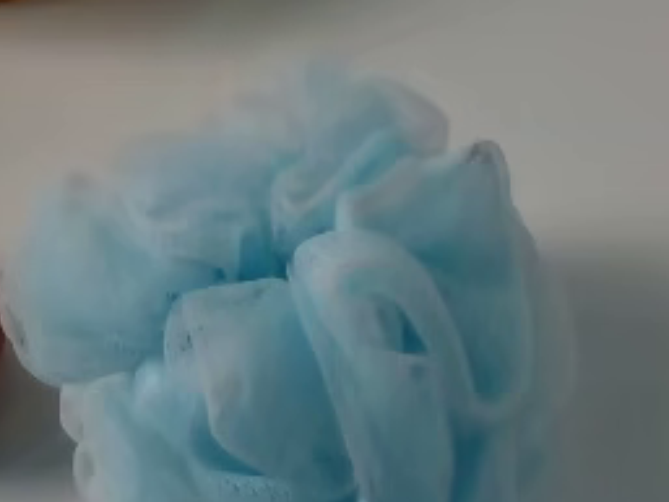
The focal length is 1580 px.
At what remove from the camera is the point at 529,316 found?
1.265 ft

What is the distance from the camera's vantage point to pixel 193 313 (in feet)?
1.196

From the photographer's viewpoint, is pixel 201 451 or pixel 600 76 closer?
pixel 201 451

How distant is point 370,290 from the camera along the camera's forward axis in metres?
0.356

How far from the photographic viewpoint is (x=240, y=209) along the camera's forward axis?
0.381 metres

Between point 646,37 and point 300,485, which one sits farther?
point 646,37

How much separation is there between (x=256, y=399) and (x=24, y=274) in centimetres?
7.4

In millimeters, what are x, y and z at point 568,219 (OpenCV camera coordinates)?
(75, -10, 506)

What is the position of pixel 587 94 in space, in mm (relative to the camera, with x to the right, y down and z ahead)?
(87, -54, 545)

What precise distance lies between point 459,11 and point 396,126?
0.188 meters

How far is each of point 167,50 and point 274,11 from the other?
4.3 cm

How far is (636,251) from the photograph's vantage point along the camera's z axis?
1.627 ft

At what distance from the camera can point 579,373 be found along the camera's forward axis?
18.30 inches

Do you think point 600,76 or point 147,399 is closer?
point 147,399

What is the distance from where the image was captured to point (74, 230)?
0.387m

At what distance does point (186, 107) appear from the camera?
1.804 ft

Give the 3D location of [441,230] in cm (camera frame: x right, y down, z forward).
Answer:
(2.5, -0.5, 37.3)

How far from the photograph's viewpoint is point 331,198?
374 millimetres

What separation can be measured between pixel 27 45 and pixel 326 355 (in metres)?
0.263

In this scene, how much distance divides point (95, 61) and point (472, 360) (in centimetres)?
24.6
